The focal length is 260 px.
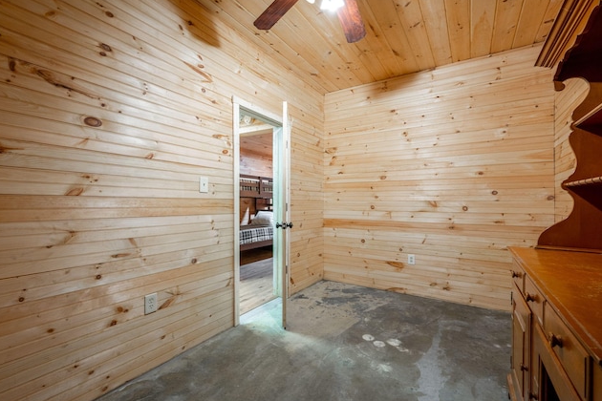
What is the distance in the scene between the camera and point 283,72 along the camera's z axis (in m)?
2.97

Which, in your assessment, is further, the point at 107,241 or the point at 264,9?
the point at 264,9

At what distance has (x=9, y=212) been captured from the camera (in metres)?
1.22

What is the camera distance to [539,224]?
2535 mm

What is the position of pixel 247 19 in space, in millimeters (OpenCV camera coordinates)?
(-464, -1560, 2246)

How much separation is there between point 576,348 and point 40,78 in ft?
7.48

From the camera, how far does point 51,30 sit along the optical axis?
4.37ft

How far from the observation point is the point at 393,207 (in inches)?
128

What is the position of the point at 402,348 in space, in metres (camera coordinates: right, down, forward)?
(0.78, 1.14, 1.99)

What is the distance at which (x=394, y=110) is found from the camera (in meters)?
3.25

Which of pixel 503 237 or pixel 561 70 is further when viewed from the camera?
pixel 503 237

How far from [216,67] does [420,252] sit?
2.88 metres

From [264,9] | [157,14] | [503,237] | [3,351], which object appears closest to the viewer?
[3,351]

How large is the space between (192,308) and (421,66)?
11.2ft

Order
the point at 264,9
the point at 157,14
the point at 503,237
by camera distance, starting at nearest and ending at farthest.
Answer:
the point at 157,14 → the point at 264,9 → the point at 503,237

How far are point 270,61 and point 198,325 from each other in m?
2.62

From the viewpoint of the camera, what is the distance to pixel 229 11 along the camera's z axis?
2150 mm

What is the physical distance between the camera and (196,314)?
2042 mm

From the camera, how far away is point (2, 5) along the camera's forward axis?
1.20m

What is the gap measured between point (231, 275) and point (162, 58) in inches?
69.7

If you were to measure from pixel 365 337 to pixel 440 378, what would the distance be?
1.97ft

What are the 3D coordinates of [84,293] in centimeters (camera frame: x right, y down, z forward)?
(-120, 52, 145)

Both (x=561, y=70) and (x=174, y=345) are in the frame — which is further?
(x=174, y=345)
